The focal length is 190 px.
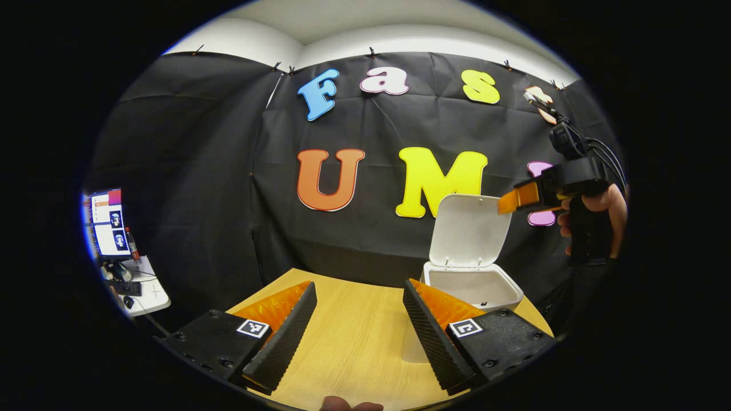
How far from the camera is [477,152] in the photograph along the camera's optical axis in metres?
0.683

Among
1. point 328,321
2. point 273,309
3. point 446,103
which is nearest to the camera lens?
point 273,309

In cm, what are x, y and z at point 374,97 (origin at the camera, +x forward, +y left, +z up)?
(74.7, -4.6, 61.6)

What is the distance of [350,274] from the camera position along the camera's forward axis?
33.05 inches

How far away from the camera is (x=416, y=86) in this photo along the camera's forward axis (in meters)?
0.705

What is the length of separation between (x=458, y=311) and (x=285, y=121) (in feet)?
3.442

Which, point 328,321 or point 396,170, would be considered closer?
point 328,321

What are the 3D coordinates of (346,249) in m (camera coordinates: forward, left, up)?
(0.824, 0.086, -0.214)

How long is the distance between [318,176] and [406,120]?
19.88 inches

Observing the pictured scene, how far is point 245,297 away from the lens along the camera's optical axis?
0.746 metres

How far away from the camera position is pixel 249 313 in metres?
0.075

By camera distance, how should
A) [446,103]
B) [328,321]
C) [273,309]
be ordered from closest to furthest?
[273,309] → [328,321] → [446,103]

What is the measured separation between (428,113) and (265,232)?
1048 millimetres

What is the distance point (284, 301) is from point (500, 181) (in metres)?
0.897

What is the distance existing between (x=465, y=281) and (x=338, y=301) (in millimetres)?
509

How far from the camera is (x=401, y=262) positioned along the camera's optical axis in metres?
0.788

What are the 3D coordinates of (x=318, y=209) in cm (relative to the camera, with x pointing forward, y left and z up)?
(83.1, 21.9, -0.7)

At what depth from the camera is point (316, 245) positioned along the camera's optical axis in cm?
84.6

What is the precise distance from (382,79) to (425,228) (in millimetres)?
886

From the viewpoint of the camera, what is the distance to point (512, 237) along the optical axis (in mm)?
628

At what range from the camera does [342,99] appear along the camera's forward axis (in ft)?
2.546

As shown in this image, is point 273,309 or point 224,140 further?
point 224,140

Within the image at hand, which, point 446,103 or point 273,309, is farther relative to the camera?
point 446,103
